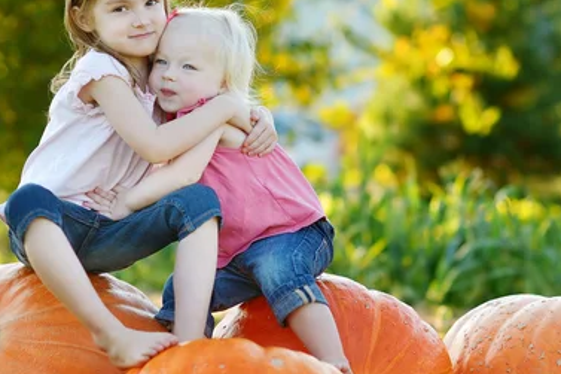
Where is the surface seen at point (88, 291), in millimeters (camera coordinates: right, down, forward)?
(-456, 247, 2771)

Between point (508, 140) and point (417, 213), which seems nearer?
point (417, 213)

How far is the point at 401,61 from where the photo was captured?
33.6ft

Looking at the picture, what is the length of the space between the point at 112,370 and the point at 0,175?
615 cm

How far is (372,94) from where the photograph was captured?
1107cm

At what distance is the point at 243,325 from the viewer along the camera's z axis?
3.04 meters

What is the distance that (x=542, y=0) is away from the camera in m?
11.1

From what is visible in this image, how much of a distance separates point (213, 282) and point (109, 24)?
76cm

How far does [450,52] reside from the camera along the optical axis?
1038 centimetres

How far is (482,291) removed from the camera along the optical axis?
20.1ft

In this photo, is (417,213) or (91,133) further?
(417,213)

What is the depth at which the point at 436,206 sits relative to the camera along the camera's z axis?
656cm

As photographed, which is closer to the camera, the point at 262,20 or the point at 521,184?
the point at 262,20

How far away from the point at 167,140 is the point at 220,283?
41 centimetres

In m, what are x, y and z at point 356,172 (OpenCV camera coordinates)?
(0.53, -0.10, 8.08)

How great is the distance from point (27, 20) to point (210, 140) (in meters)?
5.36

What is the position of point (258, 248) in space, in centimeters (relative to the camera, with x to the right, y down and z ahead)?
(-6, 16, 304)

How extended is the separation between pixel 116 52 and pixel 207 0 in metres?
4.79

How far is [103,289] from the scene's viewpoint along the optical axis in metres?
3.02

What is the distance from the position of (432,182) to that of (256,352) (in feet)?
27.7

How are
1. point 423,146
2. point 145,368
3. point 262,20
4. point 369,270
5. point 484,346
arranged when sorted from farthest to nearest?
point 423,146
point 262,20
point 369,270
point 484,346
point 145,368

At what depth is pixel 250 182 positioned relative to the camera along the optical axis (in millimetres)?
3114

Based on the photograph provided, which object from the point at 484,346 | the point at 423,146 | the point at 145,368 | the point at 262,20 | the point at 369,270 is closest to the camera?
the point at 145,368
